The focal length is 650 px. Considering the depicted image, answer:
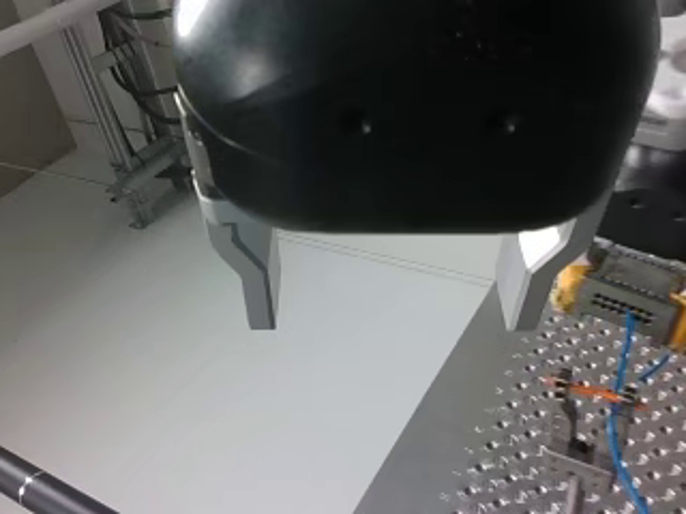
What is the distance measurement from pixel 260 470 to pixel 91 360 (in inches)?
23.77

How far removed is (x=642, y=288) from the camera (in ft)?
1.056

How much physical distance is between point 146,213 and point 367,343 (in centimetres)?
98.3

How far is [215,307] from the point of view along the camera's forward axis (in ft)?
5.766

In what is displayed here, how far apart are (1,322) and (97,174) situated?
2.732 feet

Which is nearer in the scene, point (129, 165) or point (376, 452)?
point (376, 452)

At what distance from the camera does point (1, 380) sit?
1645 mm

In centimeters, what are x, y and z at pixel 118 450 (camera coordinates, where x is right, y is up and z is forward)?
(-48.8, -42.3, 141.4)

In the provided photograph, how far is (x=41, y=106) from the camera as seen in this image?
2.549m

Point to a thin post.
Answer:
(575,493)

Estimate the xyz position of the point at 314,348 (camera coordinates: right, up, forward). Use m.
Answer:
(-0.070, -0.222, 1.579)

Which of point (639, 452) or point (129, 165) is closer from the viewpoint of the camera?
point (639, 452)

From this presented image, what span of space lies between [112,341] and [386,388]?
0.753 meters

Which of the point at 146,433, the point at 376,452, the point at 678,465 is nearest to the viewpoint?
the point at 678,465

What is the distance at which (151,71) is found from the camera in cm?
205.6

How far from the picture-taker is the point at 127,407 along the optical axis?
151.0 cm

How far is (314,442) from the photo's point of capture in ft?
4.466

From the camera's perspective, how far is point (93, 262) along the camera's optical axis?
202.1cm
